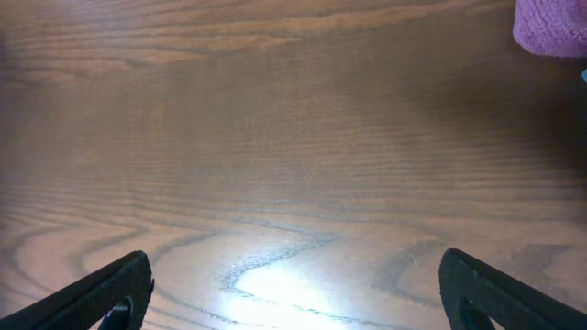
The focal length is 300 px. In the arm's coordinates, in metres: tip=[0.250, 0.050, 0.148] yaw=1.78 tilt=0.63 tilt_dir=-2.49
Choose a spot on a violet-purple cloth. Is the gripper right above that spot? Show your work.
Violet-purple cloth: at (551, 19)
Where the gripper would land: (349, 231)
Gap right in the picture ≈ 0.140 m
Gap up in the picture ≈ 0.145 m
Picture right, in the arm's axes = (cos(yaw), sin(yaw)) = (cos(1.78), sin(1.78)) = (-0.208, 0.978)
Picture up, in the arm's axes = (-sin(yaw), cos(yaw)) = (-0.978, -0.208)
Move = gap right × picture right + gap up × picture up = 0.140 × (-0.208, 0.978) + 0.145 × (-0.978, -0.208) = (-0.171, 0.107) m
Goal = tip + move = (0.250, 0.050) + (-0.171, 0.107) = (0.079, 0.157) m
Distance to move = √((-0.171)² + 0.107²) = 0.202 m
Lined up (within 0.02 m)? 0.202 ≥ 0.02, so no
